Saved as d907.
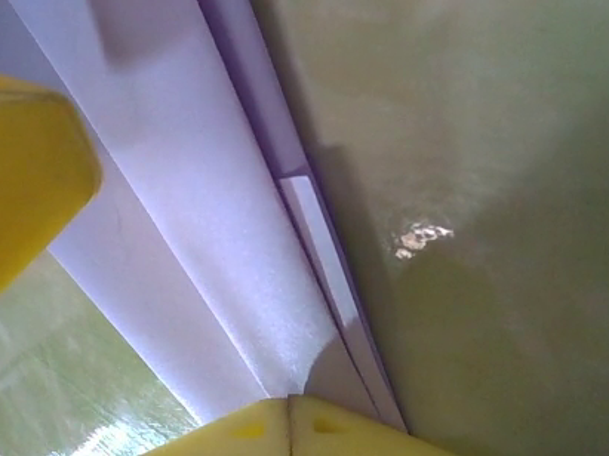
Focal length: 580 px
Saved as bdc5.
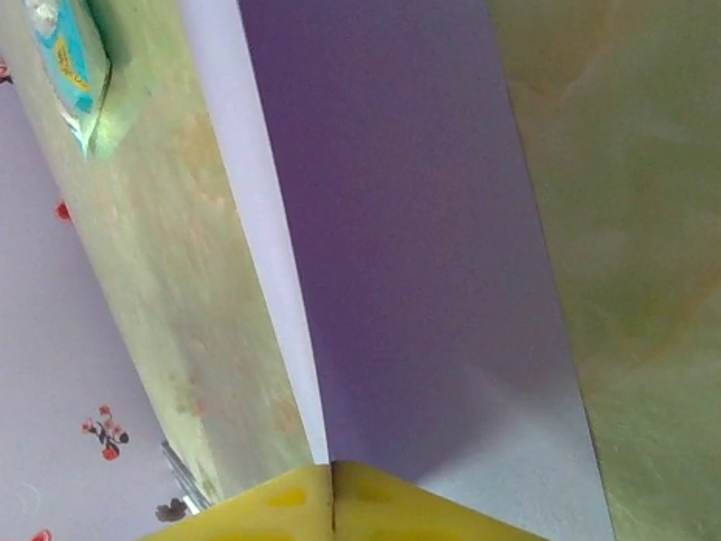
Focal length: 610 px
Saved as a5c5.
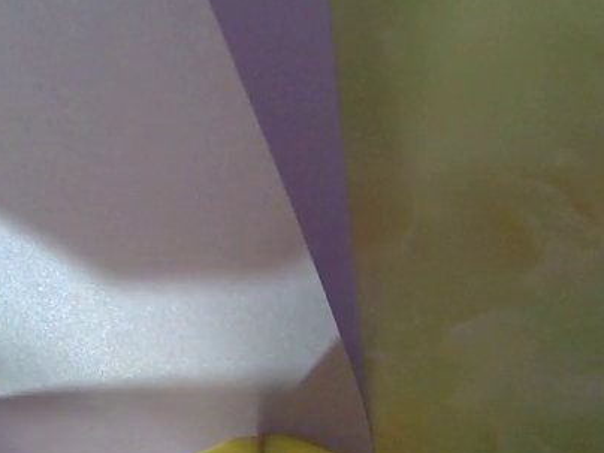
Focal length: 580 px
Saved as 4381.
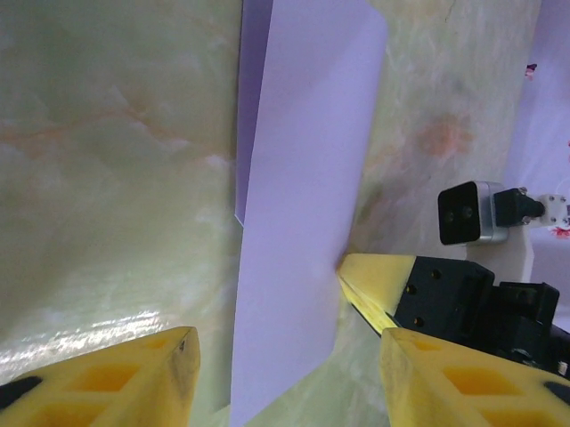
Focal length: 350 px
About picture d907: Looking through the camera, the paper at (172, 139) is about 89 mm away.
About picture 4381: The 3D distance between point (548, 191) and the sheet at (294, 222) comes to 585 mm.
